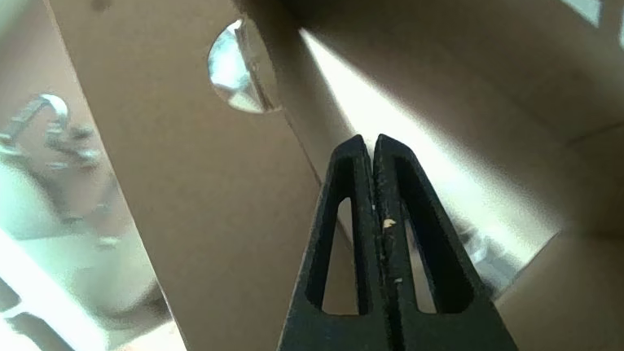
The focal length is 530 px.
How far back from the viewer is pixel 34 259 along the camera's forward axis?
1.344m

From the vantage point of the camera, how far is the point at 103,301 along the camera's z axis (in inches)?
56.06

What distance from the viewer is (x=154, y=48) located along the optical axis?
0.145 metres

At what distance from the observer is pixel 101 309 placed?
1.373 m

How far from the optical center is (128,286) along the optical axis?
1499 mm

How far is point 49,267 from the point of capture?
4.462 ft

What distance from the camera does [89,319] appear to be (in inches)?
49.83

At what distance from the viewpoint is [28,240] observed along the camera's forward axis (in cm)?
141.6
